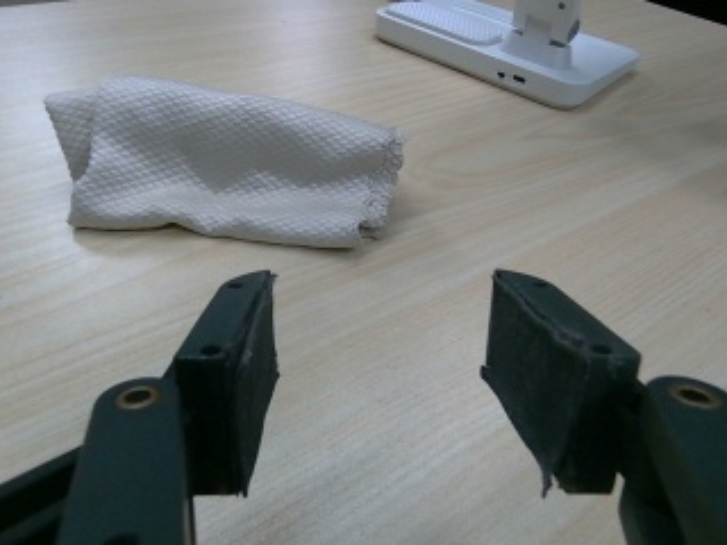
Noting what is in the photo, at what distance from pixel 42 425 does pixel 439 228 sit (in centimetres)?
16.2

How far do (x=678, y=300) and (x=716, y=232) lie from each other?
0.207 feet

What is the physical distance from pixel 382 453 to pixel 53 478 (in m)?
0.10

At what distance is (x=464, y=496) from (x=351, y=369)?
5.0 centimetres

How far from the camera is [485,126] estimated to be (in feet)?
0.96

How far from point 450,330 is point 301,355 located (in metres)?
0.05

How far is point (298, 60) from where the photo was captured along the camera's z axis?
1.116 feet

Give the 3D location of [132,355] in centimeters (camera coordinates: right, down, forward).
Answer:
(-7.4, 2.7, 15.5)

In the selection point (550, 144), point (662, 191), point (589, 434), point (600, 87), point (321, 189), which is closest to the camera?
point (589, 434)

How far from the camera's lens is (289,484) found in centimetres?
13.1

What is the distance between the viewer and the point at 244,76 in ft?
1.03

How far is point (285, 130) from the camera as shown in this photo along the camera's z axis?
0.20m

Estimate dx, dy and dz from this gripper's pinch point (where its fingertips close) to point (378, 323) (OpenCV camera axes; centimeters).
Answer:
(0.0, 1.0, 6.1)

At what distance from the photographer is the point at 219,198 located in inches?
8.12

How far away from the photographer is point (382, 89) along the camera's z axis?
1.040 ft

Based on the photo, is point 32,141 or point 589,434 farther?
point 32,141

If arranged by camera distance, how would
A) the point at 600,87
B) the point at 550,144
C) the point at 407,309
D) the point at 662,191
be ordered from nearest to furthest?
the point at 407,309, the point at 662,191, the point at 550,144, the point at 600,87

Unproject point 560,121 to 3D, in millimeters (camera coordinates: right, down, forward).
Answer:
(120, -93, 308)

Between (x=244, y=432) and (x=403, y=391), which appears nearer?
(x=244, y=432)

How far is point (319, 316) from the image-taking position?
17.4 cm

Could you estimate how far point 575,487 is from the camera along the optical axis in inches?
3.02

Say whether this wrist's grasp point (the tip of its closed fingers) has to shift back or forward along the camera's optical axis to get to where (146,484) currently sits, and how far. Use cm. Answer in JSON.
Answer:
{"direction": "back", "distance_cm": 6.2}

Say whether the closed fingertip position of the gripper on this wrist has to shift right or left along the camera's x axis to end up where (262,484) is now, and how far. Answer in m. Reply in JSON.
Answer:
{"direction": "left", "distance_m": 0.032}

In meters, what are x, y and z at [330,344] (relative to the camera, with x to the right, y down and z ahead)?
(-0.011, 0.024, 0.166)

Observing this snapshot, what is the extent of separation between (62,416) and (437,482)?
108 millimetres

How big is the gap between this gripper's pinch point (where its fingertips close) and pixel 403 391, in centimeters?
5.2

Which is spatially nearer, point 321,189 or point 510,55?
point 321,189
